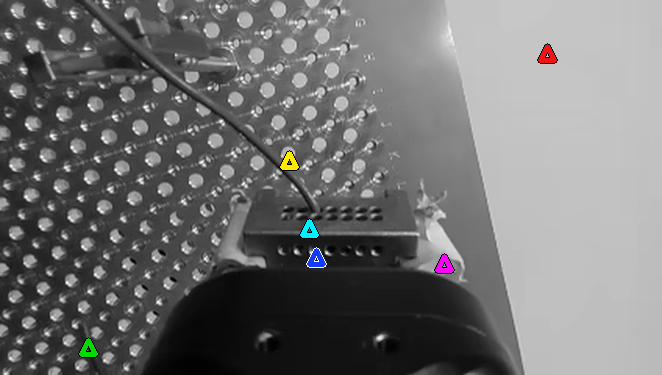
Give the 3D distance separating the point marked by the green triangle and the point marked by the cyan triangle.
About 27.2 centimetres
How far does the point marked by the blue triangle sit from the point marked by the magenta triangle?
About 3.3 centimetres
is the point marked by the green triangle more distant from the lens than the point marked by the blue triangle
Yes
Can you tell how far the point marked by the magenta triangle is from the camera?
About 11.9 centimetres
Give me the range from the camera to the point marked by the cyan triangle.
About 12.0 centimetres
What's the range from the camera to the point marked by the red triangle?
About 28.5 centimetres
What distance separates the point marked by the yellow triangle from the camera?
About 28.8 centimetres
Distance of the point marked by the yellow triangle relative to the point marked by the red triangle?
About 16.9 centimetres
